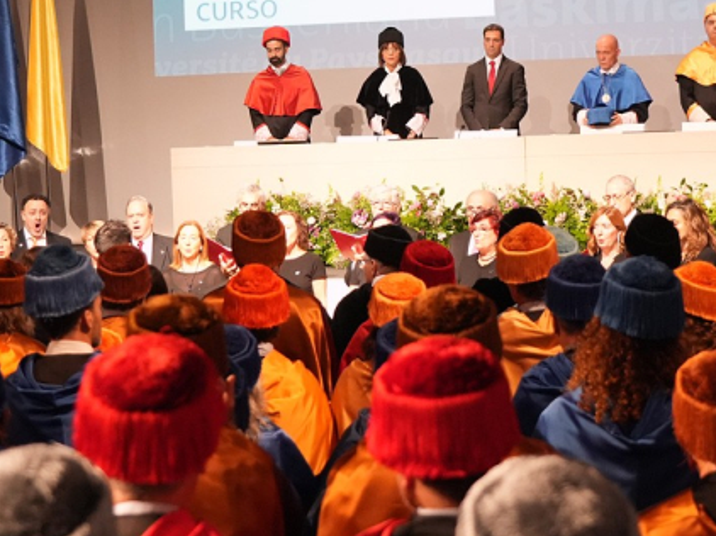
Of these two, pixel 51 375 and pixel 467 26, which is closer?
pixel 51 375

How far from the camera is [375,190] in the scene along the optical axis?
29.6 feet

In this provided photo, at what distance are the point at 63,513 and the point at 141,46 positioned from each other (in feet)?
36.9

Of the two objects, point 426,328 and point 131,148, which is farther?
point 131,148

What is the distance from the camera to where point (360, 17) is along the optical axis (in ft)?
36.6

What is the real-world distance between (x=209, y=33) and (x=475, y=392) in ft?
32.7

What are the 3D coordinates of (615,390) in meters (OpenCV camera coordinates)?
(0.50, 0.24, 2.79)

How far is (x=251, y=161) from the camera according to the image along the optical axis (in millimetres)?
9741

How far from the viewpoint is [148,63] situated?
1228cm

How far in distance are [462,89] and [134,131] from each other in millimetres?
3118

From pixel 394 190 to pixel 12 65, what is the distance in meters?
4.11

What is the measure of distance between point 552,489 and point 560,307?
237 centimetres

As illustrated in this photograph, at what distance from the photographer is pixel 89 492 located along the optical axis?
1415mm

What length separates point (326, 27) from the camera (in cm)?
1126

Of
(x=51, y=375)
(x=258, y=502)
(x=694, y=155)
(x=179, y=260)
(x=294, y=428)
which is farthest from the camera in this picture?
(x=694, y=155)

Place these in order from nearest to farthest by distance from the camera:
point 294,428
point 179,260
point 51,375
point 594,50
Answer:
1. point 51,375
2. point 294,428
3. point 179,260
4. point 594,50

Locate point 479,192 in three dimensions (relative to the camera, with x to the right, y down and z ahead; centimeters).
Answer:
(68, -42, 800)

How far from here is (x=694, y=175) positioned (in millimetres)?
9237

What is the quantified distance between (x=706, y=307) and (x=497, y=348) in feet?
2.49

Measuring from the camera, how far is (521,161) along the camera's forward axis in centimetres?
947

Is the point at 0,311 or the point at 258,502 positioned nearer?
the point at 258,502

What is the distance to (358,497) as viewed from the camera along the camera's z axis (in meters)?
2.68

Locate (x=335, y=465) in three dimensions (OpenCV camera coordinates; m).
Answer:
(-0.04, 0.38, 2.81)
